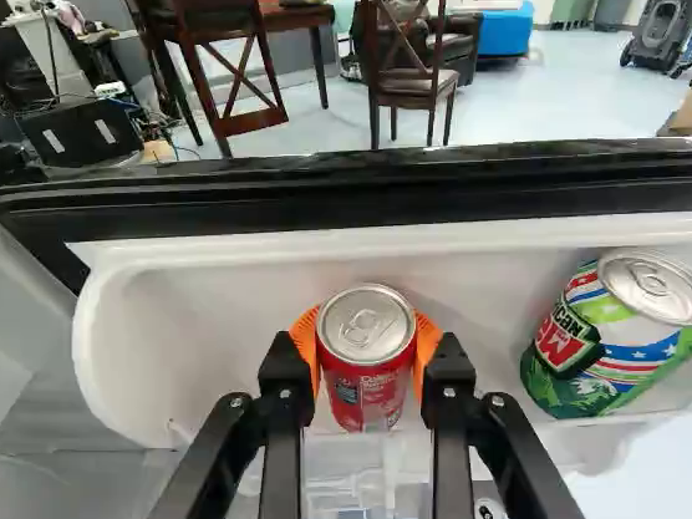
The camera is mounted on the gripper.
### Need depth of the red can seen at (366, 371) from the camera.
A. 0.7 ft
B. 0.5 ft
B

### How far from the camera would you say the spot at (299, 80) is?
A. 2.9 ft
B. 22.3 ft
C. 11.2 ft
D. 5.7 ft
C

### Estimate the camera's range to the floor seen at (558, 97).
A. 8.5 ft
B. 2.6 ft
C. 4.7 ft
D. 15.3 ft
A

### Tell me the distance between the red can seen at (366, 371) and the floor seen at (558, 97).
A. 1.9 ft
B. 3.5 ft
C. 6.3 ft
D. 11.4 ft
D

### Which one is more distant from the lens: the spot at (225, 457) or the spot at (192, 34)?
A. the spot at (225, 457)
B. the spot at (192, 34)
B

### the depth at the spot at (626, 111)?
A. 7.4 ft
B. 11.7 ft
A

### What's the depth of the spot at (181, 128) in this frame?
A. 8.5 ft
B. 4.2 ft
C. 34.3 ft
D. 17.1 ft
A

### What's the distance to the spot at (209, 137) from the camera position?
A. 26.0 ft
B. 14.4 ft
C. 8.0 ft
C

